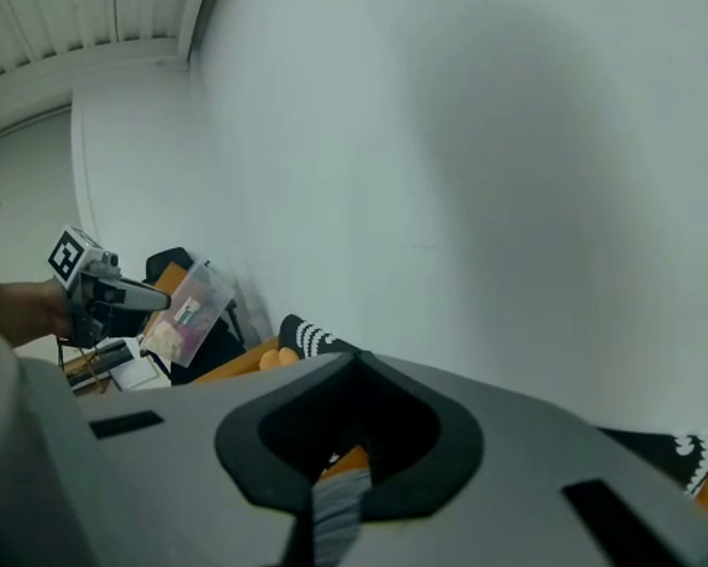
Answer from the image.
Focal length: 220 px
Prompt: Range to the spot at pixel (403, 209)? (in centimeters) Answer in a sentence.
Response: In this image, the depth of the spot at pixel (403, 209) is roughly 42.2 cm.

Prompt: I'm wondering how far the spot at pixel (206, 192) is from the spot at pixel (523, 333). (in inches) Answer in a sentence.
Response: The distance of the spot at pixel (523, 333) from the spot at pixel (206, 192) is about 77.0 in.

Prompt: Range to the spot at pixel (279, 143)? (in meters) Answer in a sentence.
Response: The spot at pixel (279, 143) is at a depth of 0.660 m.

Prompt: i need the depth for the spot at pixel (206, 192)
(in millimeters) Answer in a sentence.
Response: Seen from the camera, the spot at pixel (206, 192) lies at a depth of 1421 mm.

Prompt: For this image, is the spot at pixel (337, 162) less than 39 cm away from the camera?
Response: No

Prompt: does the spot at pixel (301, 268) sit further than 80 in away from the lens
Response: No

